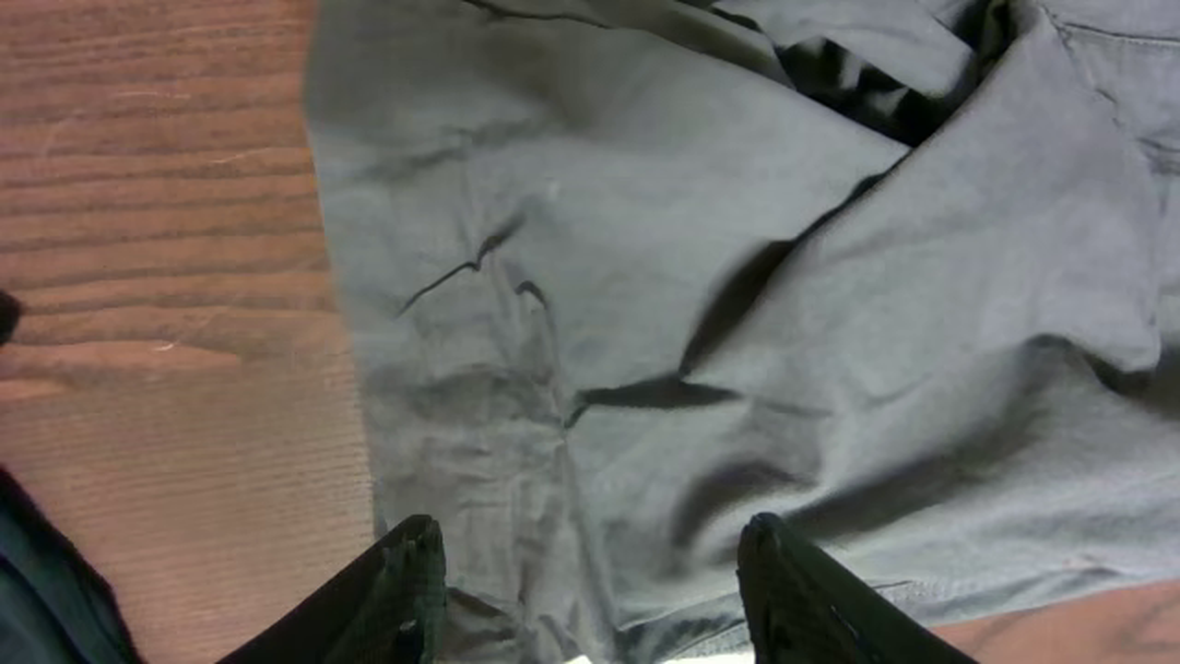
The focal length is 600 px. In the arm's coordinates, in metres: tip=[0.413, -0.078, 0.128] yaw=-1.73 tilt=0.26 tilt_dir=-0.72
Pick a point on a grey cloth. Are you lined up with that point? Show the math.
Grey cloth: pixel (756, 238)
Spot straight below the gripper: (541, 338)
Error right in the picture ≈ 0.081 m
Error up in the picture ≈ 0.038 m
Picture right, in the arm's axes = (cos(yaw), sin(yaw)) = (cos(-1.73), sin(-1.73)) = (-0.159, -0.987)
Picture up, in the arm's axes = (-sin(yaw), cos(yaw)) = (0.987, -0.159)
Move = error right × picture right + error up × picture up = 0.081 × (-0.159, -0.987) + 0.038 × (0.987, -0.159) = (0.025, -0.086) m
Target = tip + move = (0.413, -0.078) + (0.025, -0.086) = (0.438, -0.164) m
Length of the move = √(0.025² + (-0.086)²) = 0.090 m
Lined up (within 0.02 m)? 0.090 ≥ 0.02, so no
